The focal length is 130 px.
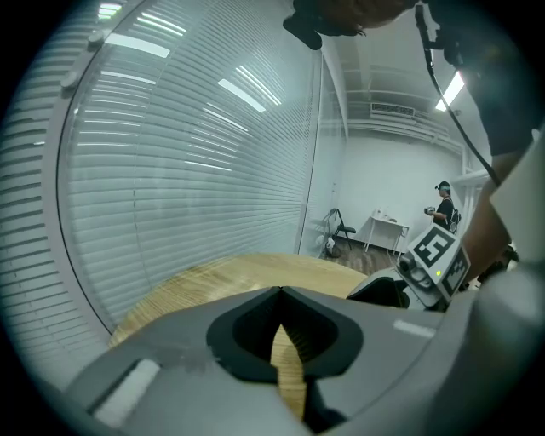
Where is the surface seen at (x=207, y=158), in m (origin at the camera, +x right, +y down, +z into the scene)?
(-0.178, -0.161, 0.291)

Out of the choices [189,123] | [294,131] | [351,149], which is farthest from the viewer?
[351,149]

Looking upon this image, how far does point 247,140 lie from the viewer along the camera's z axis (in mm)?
381

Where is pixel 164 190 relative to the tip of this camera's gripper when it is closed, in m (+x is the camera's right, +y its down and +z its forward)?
(-0.250, -0.120, 0.115)

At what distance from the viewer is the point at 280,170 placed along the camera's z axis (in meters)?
0.588

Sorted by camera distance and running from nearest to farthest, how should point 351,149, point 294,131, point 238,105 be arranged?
point 238,105, point 294,131, point 351,149

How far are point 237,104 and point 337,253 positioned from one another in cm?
266.1

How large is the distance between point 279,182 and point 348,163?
10.241 ft

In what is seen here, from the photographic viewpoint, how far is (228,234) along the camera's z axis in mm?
415

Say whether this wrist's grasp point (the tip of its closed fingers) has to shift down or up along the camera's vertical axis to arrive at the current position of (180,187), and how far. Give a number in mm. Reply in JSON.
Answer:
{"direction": "up", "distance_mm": 131}

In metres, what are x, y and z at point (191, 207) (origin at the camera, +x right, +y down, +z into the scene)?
(-0.213, -0.035, 0.288)

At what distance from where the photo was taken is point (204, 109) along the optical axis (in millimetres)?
237

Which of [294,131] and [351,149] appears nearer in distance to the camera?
[294,131]

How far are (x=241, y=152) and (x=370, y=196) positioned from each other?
3324 millimetres

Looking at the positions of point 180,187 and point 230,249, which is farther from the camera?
point 230,249

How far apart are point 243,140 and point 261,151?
9.0 cm

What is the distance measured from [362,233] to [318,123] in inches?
113.71

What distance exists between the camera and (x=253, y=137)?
398mm

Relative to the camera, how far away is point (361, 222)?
2.848 metres

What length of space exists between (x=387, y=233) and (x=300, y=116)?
3316 mm

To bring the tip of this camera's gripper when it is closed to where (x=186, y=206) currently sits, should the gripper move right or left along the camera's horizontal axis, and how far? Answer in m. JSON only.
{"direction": "left", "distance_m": 0.228}

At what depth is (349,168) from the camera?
2.838 m

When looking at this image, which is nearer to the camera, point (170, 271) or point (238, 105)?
point (170, 271)

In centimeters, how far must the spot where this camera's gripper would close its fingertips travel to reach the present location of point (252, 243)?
44.3

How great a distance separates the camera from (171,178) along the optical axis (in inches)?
9.10

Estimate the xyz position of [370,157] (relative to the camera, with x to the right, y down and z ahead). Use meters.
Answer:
(2.305, -1.547, 2.554)

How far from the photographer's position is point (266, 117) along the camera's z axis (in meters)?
0.419
